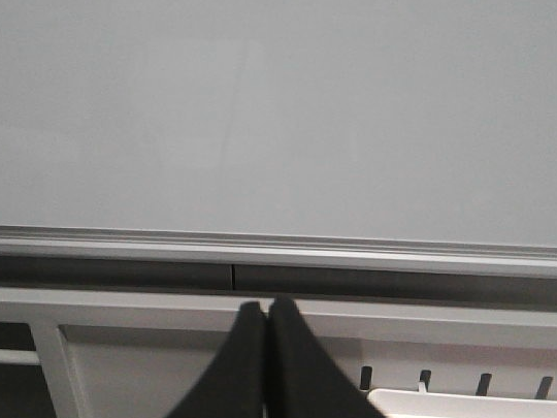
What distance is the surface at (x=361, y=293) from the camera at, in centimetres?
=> Depth: 32.9 cm.
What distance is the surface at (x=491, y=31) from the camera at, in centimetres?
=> Depth: 24.1 cm.
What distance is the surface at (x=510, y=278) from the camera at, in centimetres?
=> Depth: 30.8 cm.
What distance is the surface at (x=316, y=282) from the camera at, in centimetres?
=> Depth: 32.4 cm.
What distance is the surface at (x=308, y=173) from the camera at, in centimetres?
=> Depth: 28.0 cm.
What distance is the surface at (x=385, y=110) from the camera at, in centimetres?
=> Depth: 26.2 cm.
